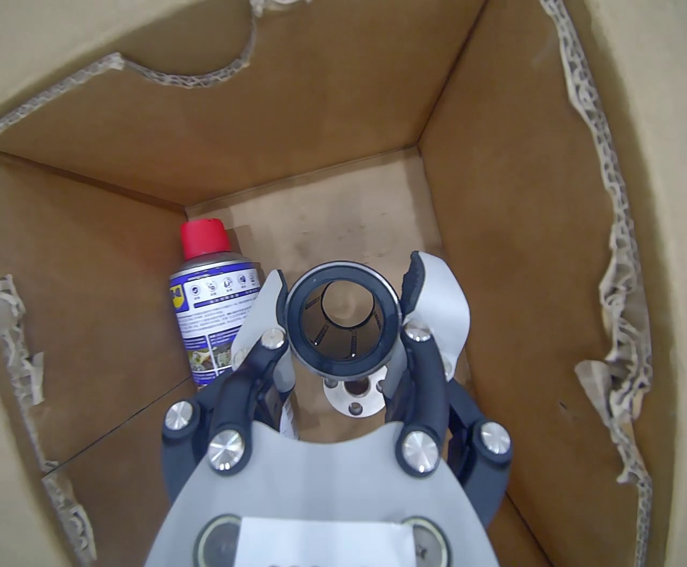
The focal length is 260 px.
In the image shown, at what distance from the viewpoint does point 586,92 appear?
2.57 inches

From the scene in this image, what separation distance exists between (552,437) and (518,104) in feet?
0.502

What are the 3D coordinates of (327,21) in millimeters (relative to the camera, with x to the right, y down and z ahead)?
(-3, -90, 87)

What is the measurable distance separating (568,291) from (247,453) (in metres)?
0.117

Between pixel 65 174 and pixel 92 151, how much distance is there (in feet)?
0.090

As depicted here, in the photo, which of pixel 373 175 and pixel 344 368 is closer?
pixel 344 368

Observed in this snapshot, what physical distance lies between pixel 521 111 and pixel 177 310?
0.722 feet

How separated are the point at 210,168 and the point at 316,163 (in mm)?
81

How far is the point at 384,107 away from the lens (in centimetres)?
15.0

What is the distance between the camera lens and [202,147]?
0.489 ft

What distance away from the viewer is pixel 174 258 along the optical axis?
0.676ft

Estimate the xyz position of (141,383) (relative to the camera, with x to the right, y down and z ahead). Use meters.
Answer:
(-0.119, 0.068, 0.152)

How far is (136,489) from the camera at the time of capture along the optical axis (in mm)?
129

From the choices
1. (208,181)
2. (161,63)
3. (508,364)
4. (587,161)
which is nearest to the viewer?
(587,161)

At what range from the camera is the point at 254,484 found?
52 mm

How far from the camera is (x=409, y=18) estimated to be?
3.57 inches

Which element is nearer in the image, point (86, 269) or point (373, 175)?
point (86, 269)

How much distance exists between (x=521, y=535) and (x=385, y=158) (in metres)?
0.295

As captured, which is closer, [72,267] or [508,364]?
[72,267]

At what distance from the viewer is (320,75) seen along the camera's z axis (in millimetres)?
114

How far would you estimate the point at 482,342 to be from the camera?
0.181m

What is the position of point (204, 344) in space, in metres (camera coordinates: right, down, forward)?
(-0.089, 0.050, 0.173)

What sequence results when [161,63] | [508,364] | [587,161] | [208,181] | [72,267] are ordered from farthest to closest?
[208,181], [508,364], [72,267], [161,63], [587,161]
